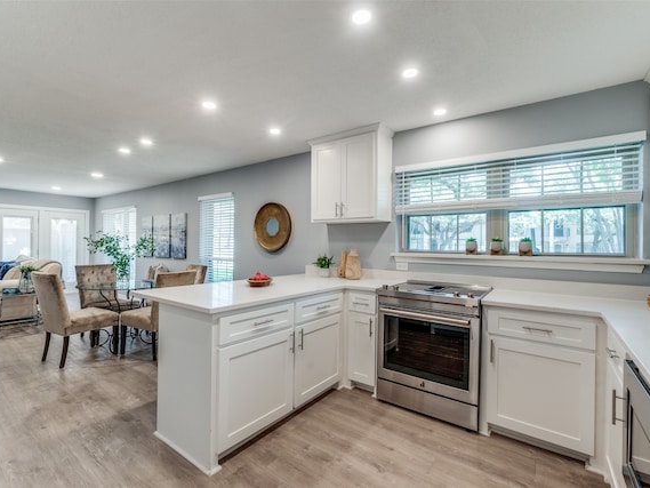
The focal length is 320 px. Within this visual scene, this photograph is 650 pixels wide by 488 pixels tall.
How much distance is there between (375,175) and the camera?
3.12 metres

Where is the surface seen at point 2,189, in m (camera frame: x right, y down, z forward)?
(-6.98, -1.19, 6.89)

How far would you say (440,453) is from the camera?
2.07 m

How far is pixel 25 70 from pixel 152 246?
4465 mm

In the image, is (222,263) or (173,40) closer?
(173,40)

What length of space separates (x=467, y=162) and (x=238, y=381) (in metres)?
2.59

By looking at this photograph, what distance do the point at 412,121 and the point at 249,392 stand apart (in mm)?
2685

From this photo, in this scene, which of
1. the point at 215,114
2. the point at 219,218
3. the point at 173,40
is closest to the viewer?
the point at 173,40

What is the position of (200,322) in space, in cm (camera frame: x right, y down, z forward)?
(-73, 46, 187)

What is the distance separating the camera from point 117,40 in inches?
73.0

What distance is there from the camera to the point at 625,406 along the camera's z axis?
1389 mm

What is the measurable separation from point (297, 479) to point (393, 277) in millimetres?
1993

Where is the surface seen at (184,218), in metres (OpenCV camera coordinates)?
(-2.51, -0.45, 5.70)

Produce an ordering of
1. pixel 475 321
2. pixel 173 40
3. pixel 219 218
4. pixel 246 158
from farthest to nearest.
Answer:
pixel 219 218, pixel 246 158, pixel 475 321, pixel 173 40

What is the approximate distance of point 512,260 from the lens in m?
2.68

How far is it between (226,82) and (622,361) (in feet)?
9.36

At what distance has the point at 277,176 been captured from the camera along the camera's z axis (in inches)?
172

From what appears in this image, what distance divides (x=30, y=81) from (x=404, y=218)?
10.8 ft

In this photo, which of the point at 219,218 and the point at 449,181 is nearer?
the point at 449,181

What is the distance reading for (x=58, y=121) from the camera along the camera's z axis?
122 inches

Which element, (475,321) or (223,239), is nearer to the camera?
(475,321)

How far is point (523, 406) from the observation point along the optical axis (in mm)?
2124

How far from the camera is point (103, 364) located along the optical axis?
3439 mm
